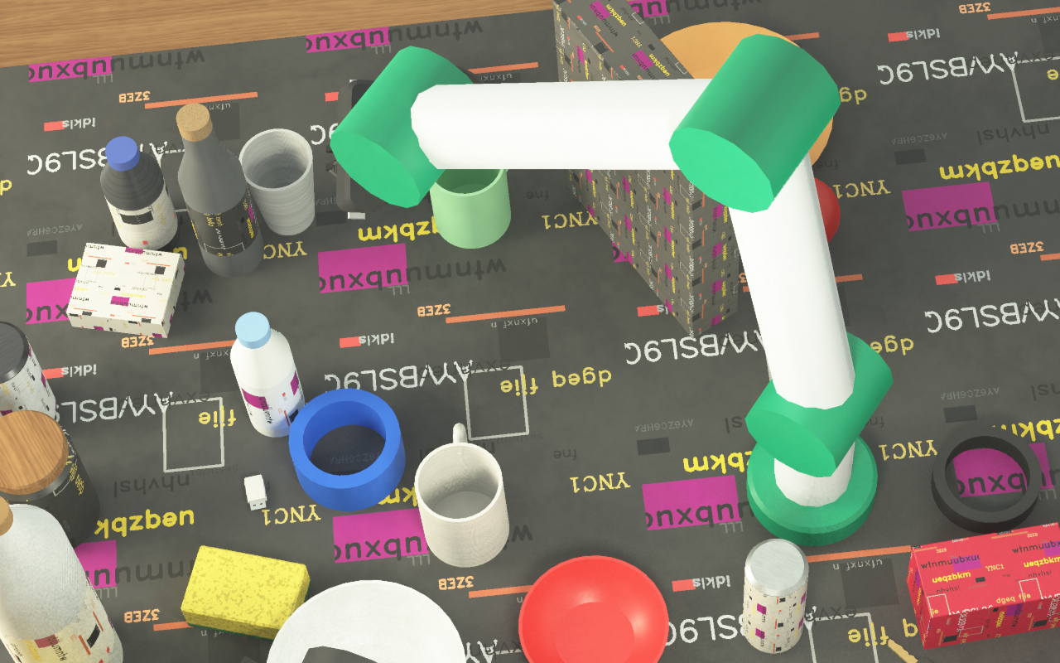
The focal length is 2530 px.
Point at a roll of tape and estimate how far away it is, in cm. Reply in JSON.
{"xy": [995, 442], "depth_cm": 229.3}
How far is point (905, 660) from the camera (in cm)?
220.6
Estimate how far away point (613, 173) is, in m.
2.32
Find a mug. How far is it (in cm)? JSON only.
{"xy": [462, 502], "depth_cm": 230.4}
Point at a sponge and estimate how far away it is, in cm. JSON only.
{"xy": [243, 592], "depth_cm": 223.5}
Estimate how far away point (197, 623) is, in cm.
225.2
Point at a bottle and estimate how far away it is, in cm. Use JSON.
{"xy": [217, 197], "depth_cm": 231.8}
